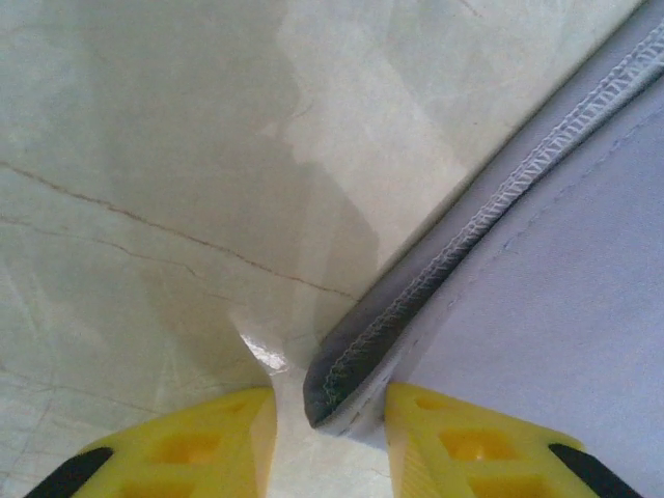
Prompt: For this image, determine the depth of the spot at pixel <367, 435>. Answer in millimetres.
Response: Approx. 104 millimetres.

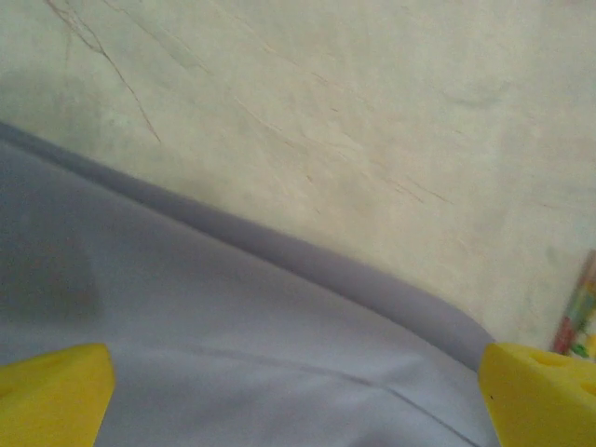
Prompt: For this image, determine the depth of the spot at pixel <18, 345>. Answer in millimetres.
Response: Approx. 103 millimetres.

